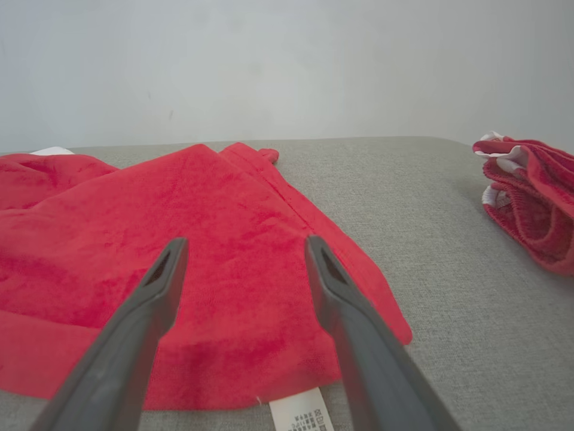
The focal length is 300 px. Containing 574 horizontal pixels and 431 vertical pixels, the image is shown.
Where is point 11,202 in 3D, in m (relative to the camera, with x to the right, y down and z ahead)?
(-0.232, -0.012, 0.220)

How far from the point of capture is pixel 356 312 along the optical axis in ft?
0.259

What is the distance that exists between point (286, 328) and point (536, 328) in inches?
5.87

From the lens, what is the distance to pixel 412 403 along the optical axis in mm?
57

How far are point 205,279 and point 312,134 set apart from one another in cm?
47.7

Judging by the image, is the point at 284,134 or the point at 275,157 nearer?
the point at 275,157

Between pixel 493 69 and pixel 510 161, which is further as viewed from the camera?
pixel 493 69

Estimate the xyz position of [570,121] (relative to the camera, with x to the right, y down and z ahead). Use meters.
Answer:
(0.587, -0.195, 0.650)

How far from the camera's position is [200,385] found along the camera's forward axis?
0.433ft

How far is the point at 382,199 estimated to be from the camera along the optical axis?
283 millimetres

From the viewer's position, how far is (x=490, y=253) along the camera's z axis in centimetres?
22.8

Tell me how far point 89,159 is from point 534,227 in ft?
1.220

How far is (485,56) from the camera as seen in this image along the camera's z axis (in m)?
0.567

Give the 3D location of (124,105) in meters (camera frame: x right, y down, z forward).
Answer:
(-0.303, -0.206, 0.529)

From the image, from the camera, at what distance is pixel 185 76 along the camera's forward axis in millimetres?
521

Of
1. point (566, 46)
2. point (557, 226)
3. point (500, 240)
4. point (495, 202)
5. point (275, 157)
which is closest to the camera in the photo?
point (557, 226)

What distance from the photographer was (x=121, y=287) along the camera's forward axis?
165mm

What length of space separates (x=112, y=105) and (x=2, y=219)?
418 millimetres

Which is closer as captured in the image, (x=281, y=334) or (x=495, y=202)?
(x=281, y=334)

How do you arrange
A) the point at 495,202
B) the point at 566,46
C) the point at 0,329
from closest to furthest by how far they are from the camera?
the point at 0,329
the point at 495,202
the point at 566,46

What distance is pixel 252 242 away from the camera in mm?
201

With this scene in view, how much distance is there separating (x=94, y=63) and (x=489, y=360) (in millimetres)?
651

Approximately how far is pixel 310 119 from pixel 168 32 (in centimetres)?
28.8
